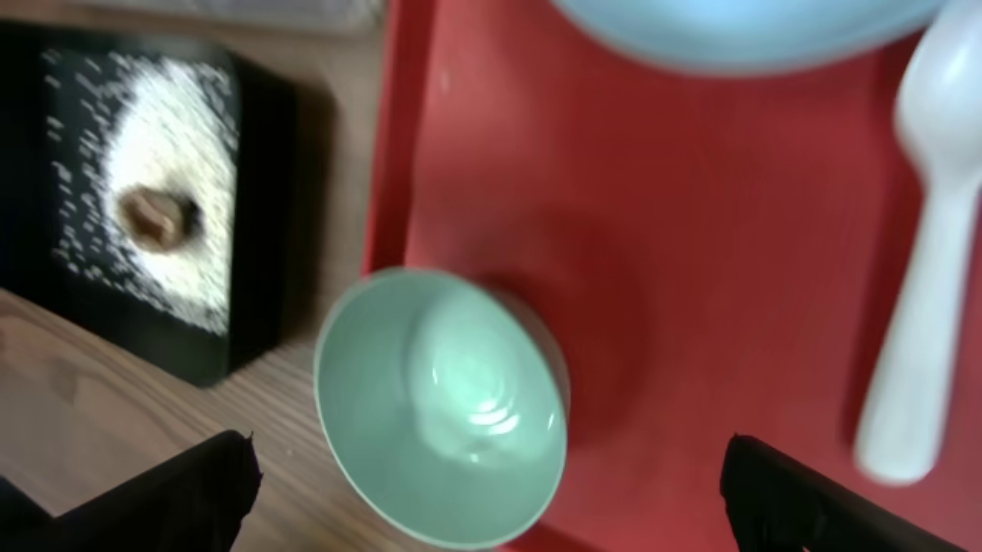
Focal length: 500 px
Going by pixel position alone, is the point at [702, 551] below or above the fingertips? Below.
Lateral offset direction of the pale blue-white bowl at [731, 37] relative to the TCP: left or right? Right.
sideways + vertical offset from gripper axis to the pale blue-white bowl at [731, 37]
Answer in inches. Right by 3.3 in; up by 3.0 in.
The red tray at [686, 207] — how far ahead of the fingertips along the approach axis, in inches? 4.5 in.
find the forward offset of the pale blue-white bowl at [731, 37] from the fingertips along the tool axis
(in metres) 0.120 m.
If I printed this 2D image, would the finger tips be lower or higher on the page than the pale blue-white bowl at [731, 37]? Lower.
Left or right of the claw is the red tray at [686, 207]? Right.
